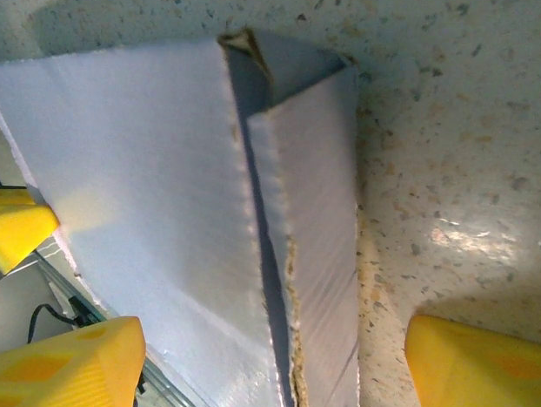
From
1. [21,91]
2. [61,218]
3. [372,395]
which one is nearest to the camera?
[372,395]

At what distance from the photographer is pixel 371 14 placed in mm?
67

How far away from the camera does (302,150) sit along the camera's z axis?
0.202 feet

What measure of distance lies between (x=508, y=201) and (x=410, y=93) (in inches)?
1.10

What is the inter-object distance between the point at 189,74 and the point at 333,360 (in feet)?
0.269

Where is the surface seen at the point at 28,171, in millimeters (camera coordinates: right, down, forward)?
(-146, -19, 202)

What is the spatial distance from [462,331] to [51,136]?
0.524ft

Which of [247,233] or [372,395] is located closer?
[247,233]

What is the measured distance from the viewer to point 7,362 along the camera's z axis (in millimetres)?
67

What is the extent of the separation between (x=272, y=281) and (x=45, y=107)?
116 mm

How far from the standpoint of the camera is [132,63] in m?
0.074

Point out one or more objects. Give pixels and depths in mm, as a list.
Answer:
- wall (316, 213): 70 mm
- box floor (147, 168): 91 mm

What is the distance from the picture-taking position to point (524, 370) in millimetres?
63

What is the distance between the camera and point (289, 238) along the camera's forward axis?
2.54 inches

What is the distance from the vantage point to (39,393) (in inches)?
2.22

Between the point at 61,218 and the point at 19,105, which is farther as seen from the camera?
the point at 61,218

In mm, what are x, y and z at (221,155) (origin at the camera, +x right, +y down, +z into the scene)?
(-9, -9, 65)

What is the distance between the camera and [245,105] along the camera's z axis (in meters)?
0.058
